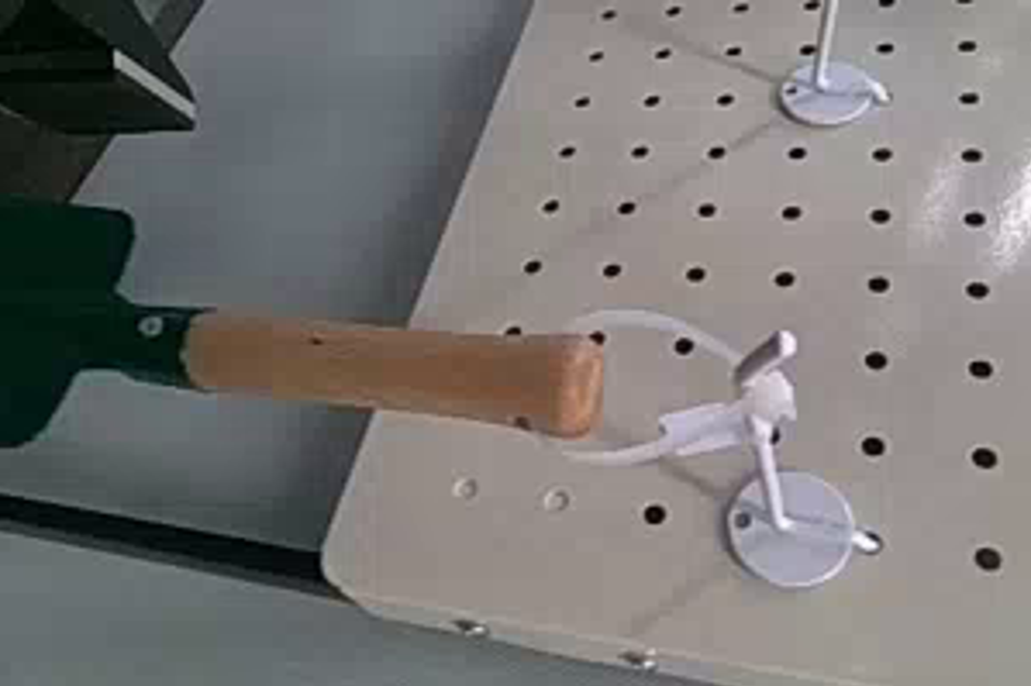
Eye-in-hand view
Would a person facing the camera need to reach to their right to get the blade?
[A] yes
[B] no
A
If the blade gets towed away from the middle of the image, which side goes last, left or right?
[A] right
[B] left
A
